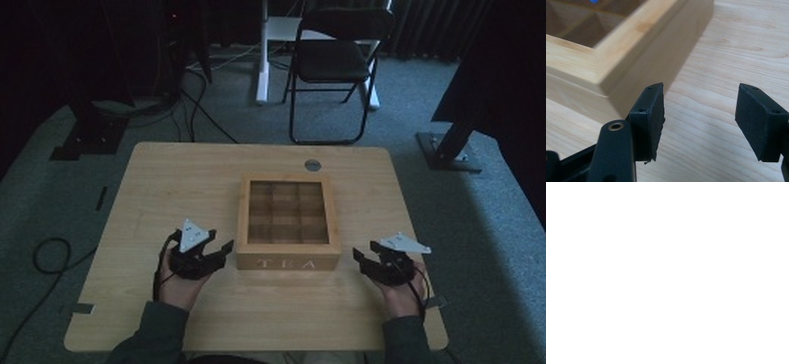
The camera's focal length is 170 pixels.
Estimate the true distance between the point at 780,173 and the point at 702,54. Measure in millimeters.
Approximately 159 mm
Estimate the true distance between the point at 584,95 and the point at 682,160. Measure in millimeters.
Approximately 98 mm
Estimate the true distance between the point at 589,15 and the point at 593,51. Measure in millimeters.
Approximately 76 mm
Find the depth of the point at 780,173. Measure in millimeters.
Approximately 136 mm
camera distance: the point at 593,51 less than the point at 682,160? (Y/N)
Y
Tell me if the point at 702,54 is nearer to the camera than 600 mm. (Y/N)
Y
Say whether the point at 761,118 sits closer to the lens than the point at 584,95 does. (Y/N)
Y
